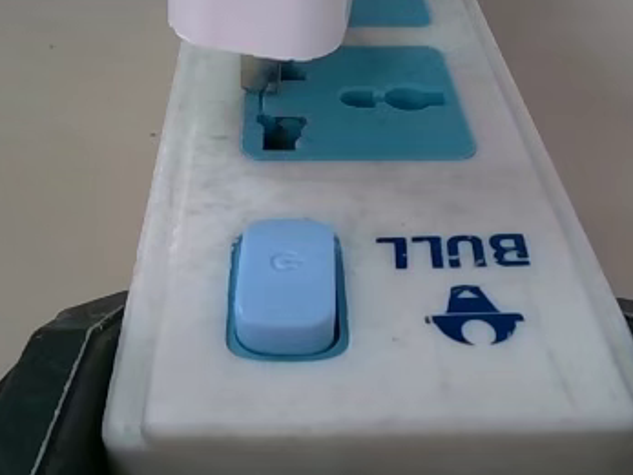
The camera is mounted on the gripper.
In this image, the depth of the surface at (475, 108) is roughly 0.106 m.
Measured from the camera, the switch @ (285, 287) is 0.074 m away.
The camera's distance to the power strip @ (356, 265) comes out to 0.081 m.
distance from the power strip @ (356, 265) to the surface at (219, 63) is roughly 0.050 m
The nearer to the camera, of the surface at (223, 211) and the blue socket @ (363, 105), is the surface at (223, 211).
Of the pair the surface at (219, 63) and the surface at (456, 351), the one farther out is the surface at (219, 63).
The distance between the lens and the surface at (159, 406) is 0.066 m.
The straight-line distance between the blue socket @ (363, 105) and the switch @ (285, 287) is 0.045 m.
